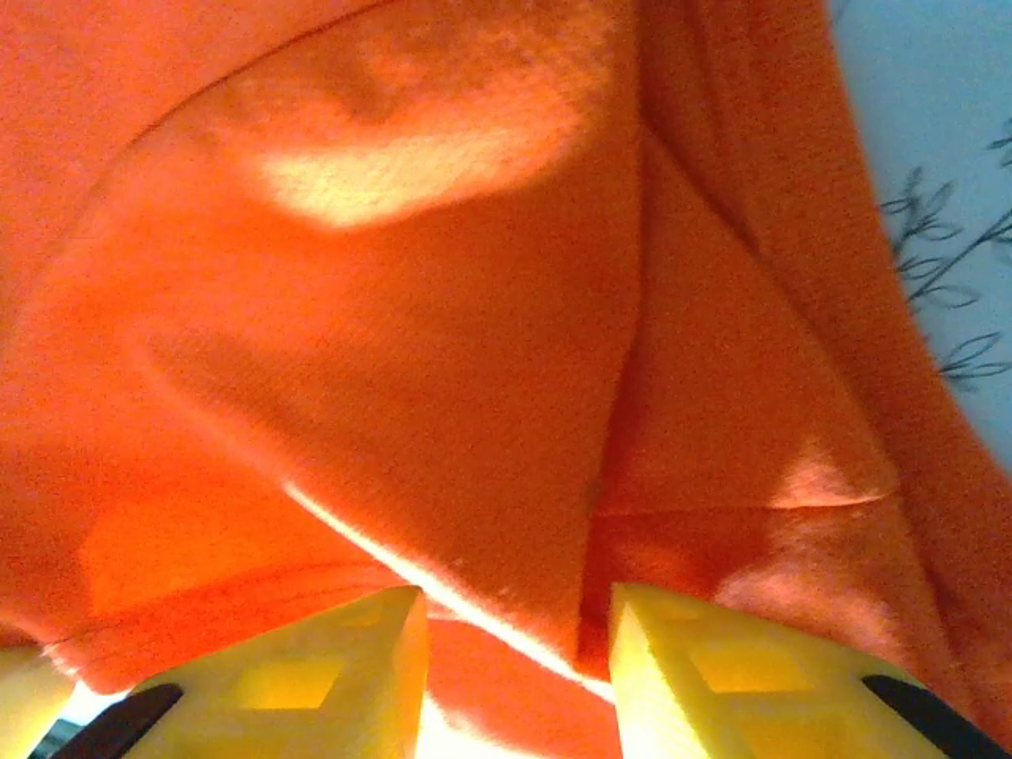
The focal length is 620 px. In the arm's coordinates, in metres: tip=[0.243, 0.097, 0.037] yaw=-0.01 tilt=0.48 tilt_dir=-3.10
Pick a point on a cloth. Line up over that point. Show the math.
Cloth: pixel (445, 364)
Spot straight below the gripper: (528, 599)
Error right in the picture ≈ -0.019 m
Error up in the picture ≈ 0.033 m
Picture right, in the arm's axes = (cos(yaw), sin(yaw)) = (cos(-0.01), sin(-0.01)) = (1.000, -0.010)
Picture up, in the arm's axes = (-sin(yaw), cos(yaw)) = (0.010, 1.000)
Move = error right × picture right + error up × picture up = -0.019 × (1.000, -0.010) + 0.033 × (0.010, 1.000) = (-0.019, 0.033) m
New position = tip + move = (0.243, 0.097) + (-0.019, 0.033) = (0.224, 0.130) m
Distance to move = √((-0.019)² + 0.033²) = 0.038 m
Lined up to begin with (within 0.02 m)? 0.038 ≥ 0.02, so no
